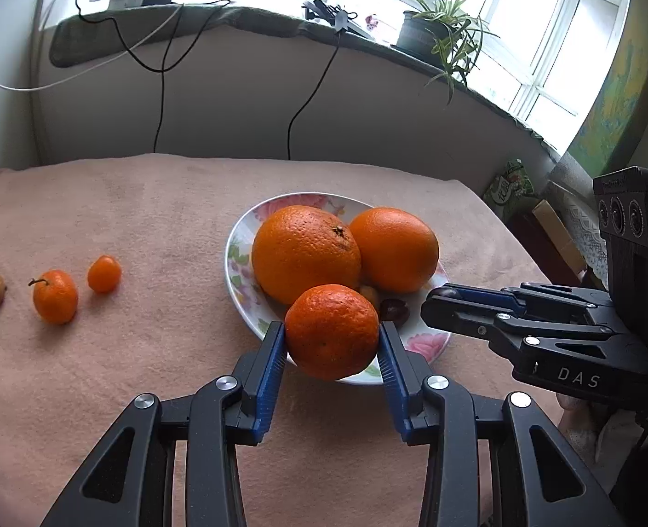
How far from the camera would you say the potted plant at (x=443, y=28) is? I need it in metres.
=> Maybe 0.36 m.
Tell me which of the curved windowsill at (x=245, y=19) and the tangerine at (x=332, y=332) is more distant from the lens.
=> It's the curved windowsill.
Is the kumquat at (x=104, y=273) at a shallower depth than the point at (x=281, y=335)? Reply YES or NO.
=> NO
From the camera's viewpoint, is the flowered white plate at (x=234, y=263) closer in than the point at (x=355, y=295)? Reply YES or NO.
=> NO
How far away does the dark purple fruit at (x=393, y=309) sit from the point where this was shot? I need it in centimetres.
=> Around 20 cm.
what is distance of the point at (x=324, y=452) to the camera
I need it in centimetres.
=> That's 14 cm.
